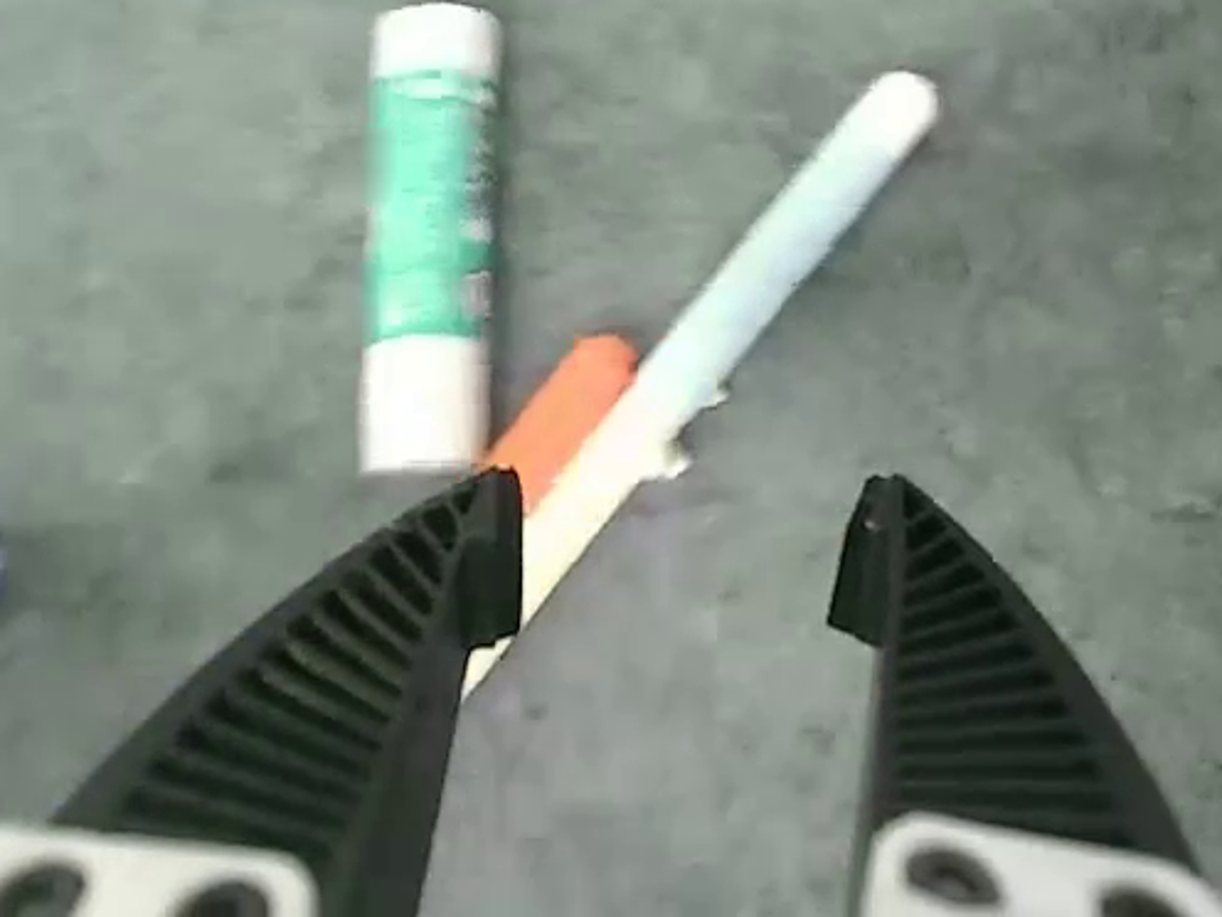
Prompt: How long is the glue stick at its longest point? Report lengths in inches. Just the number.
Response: 3.5

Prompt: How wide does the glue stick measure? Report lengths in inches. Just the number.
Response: 0.9

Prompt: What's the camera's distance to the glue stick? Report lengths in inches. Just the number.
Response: 8.1

